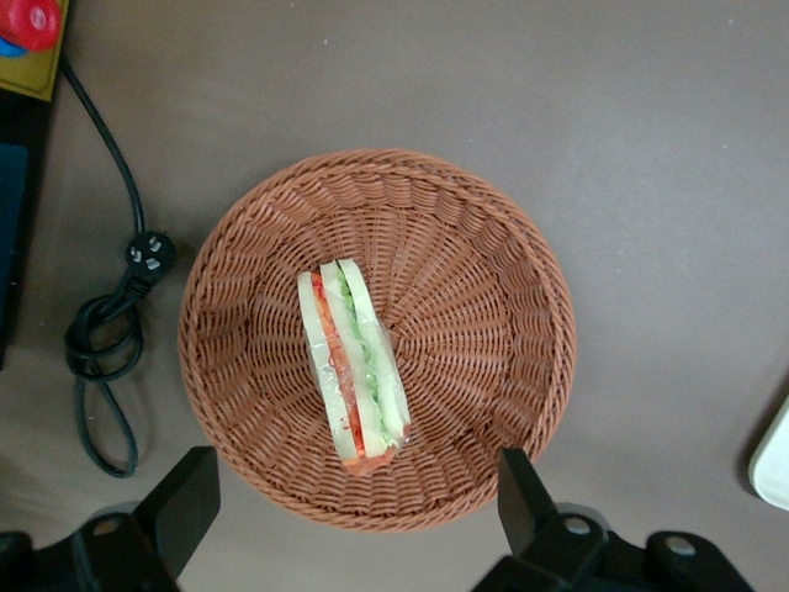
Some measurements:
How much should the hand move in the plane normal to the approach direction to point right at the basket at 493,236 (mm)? It's 83mm right and 69mm up.
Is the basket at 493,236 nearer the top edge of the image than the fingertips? Yes.
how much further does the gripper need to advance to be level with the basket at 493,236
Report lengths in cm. 19.9cm or so.
